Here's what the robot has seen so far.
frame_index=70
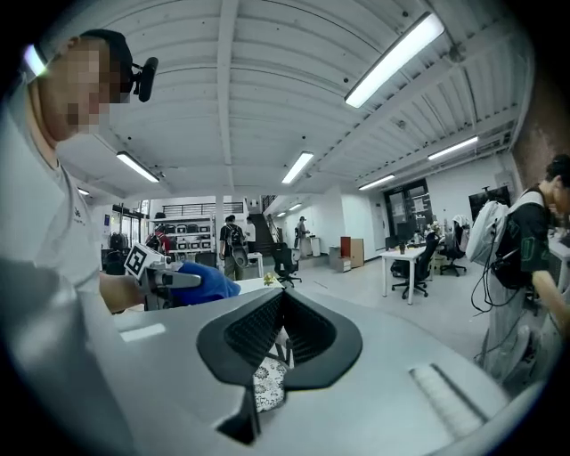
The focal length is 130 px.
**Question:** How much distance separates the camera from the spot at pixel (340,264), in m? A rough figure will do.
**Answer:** roughly 3.7 m

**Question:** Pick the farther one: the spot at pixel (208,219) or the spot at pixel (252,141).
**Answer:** the spot at pixel (208,219)

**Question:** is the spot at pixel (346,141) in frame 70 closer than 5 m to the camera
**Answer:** yes

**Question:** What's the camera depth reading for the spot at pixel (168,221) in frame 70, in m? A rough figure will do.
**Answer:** roughly 3.0 m

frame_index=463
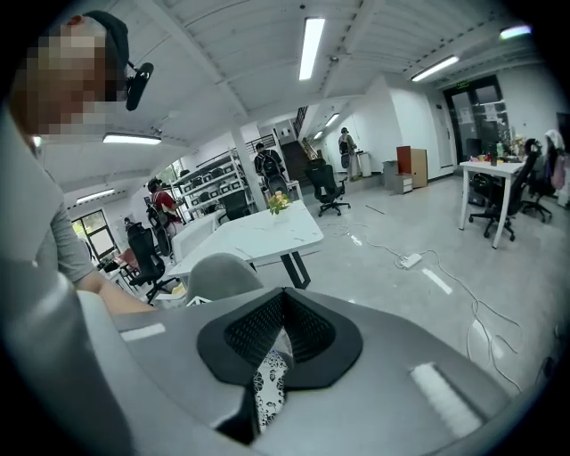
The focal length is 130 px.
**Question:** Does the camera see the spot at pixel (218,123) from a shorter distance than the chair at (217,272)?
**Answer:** no

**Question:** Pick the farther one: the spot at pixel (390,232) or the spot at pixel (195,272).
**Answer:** the spot at pixel (390,232)

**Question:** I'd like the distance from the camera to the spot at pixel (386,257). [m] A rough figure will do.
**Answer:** roughly 1.1 m

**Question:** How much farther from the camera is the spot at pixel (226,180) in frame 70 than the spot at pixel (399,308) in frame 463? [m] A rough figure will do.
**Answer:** 2.9 m

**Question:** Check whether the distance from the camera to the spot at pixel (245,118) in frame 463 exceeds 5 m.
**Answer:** no

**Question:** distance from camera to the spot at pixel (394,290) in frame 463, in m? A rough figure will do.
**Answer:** roughly 0.8 m

